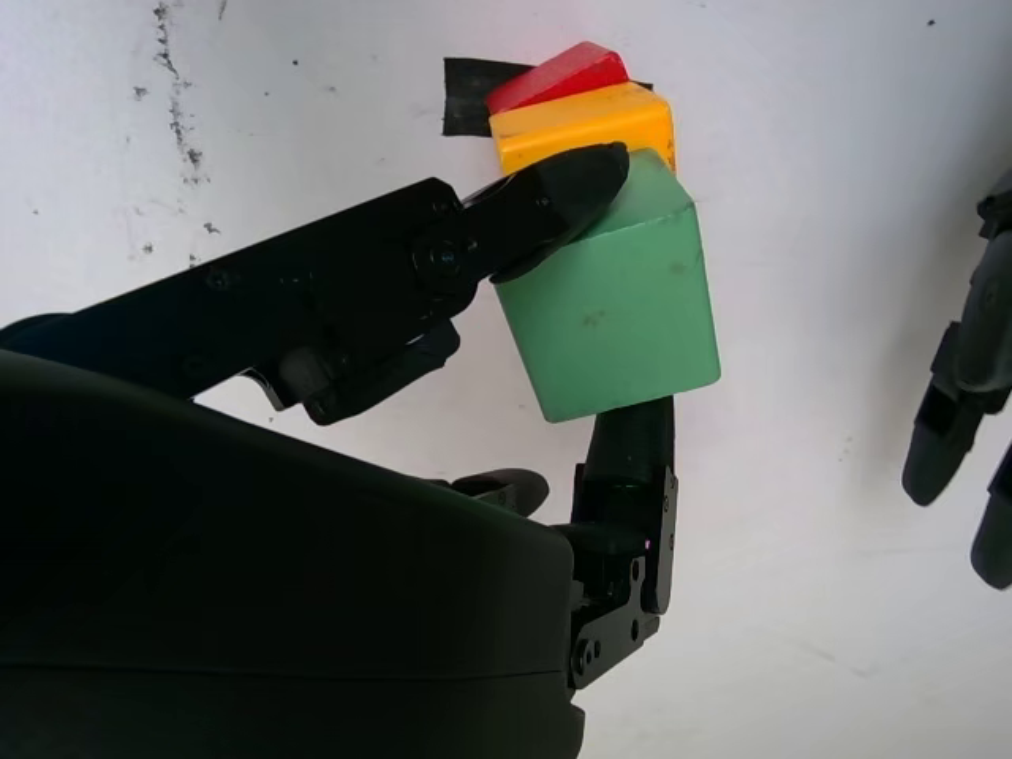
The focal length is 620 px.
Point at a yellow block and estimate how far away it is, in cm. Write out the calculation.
Position in the image: (626, 114)
Endpoints: (490, 129), (672, 126)
Size in pixels = sqrt((672 - 490)^2 + (129 - 126)^2) = 182 px
Real size: about 5.3 cm
Distance = focal length * real size / size in pixels = 620 * 5.3 / 182 = 18.1 cm
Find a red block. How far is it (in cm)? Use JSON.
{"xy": [589, 67], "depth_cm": 20.4}
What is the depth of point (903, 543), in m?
0.42
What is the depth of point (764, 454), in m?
0.37
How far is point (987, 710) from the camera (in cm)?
54.9
